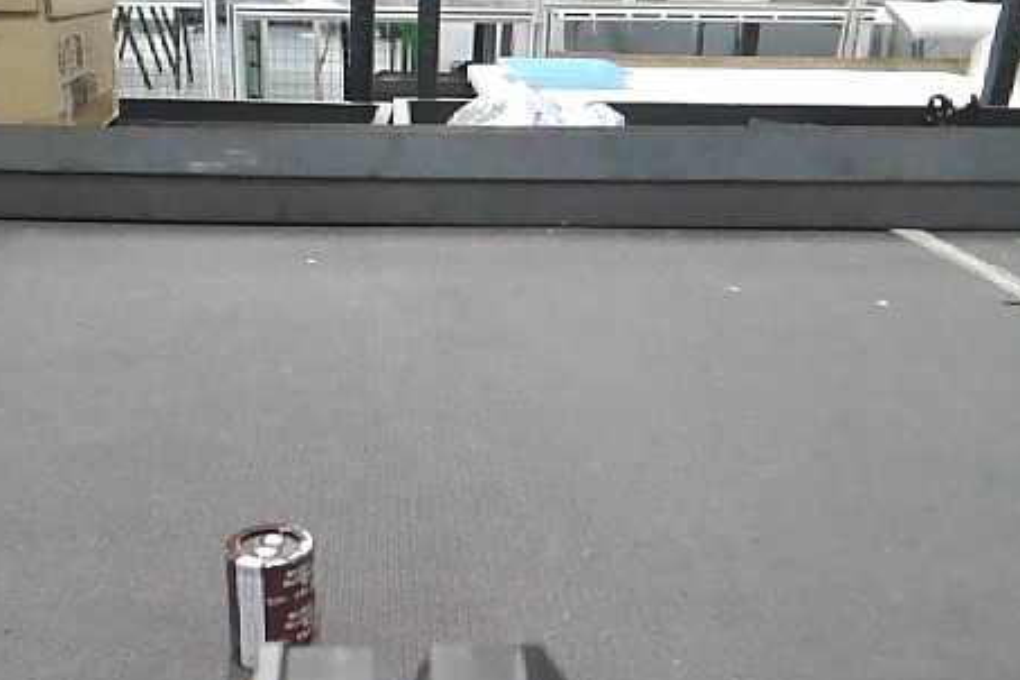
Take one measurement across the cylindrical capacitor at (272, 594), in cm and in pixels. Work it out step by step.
Real span ≈ 2.7 cm
Opposite edges: (229, 596), (312, 593)
Span in pixels = √((312 − 229)² + (596 − 593)²) = 83 px
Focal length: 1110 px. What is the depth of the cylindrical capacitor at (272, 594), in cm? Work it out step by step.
Depth = focal length × real span / span in pixels = 1110 × 2.7 / 83 = 36.1 cm
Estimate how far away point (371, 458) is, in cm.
53.1
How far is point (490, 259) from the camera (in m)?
0.85
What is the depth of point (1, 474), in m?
0.51
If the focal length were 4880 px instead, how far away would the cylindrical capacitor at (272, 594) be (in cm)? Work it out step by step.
Depth = focal length × real span / span in pixels = 4880 × 2.7 / 83 = 158.7 cm
